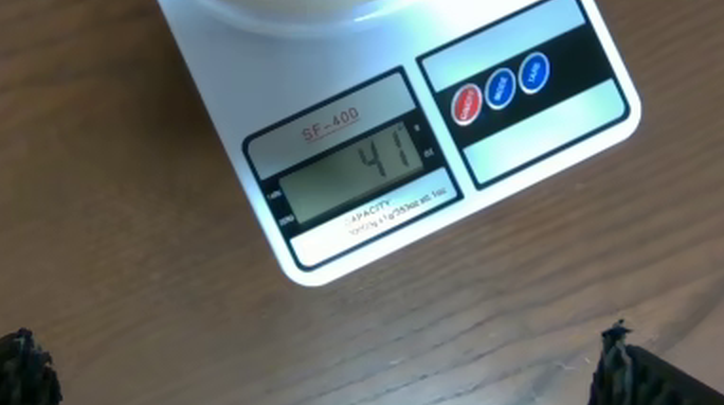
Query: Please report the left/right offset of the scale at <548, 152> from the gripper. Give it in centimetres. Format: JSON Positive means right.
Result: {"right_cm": 9}
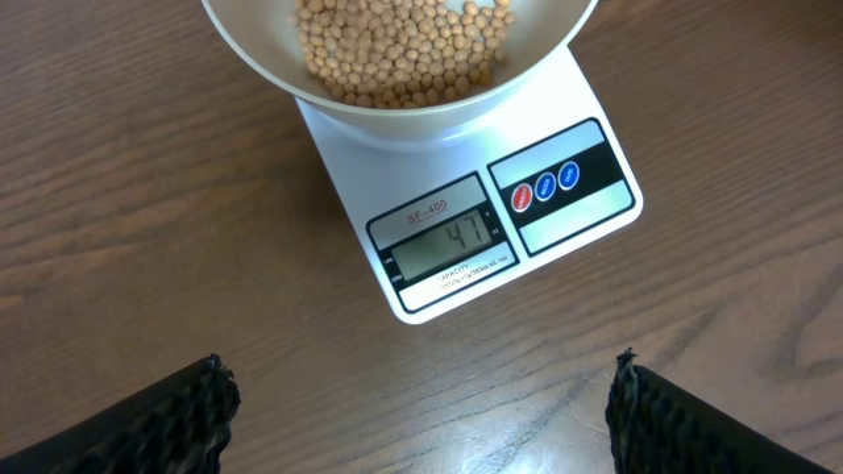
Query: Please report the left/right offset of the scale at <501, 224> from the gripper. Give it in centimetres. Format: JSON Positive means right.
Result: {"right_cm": 4}
